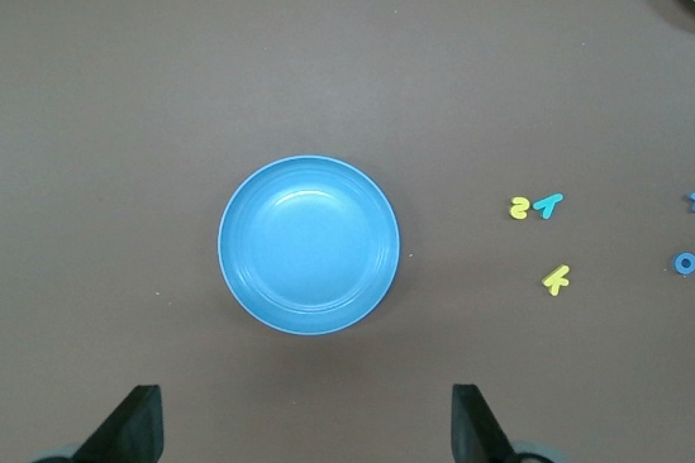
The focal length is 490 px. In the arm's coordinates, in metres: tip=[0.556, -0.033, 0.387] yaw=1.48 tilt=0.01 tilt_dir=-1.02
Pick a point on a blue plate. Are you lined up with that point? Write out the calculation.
Blue plate: at (308, 239)
Spot straight below the gripper: (333, 233)
Offset right in the image ~ -0.029 m
Offset up in the image ~ -0.006 m
Image right, in the arm's axes = (cos(yaw), sin(yaw)) = (cos(1.48), sin(1.48)) = (0.091, 0.996)
Image up, in the arm's axes = (-sin(yaw), cos(yaw)) = (-0.996, 0.091)
Move = offset right * image right + offset up * image up = -0.029 * (0.091, 0.996) + (-0.006) * (-0.996, 0.091) = (0.003, -0.029) m
New position = tip + move = (0.556, -0.033) + (0.003, -0.029) = (0.559, -0.062) m
Length of the move = sqrt(0.003**2 + (-0.029)**2) = 0.029 m
Lined up (within 0.02 m)? 0.029 >= 0.02, so no
